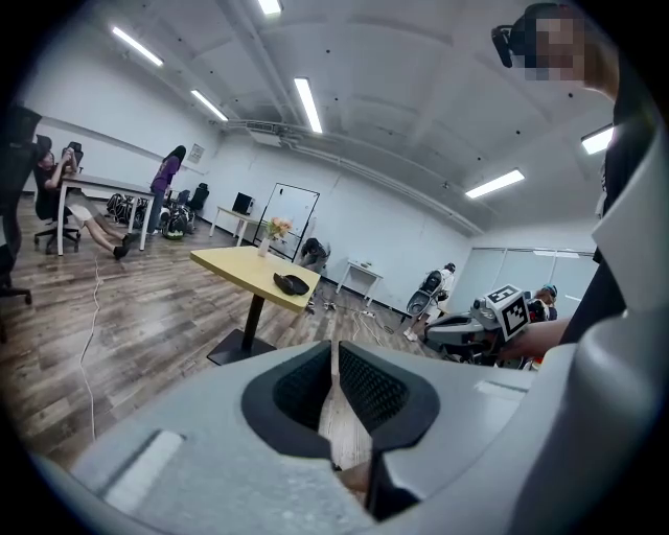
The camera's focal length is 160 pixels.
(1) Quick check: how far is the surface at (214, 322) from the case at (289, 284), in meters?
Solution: Roughly 1.067m.
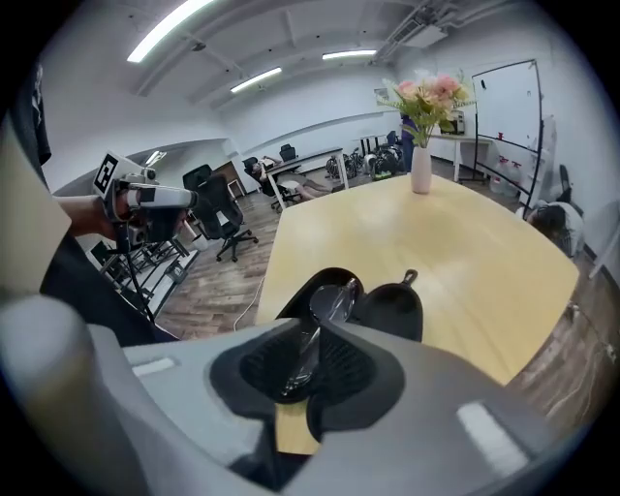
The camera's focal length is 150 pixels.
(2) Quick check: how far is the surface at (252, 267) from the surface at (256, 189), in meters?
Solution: Roughly 4.435m.
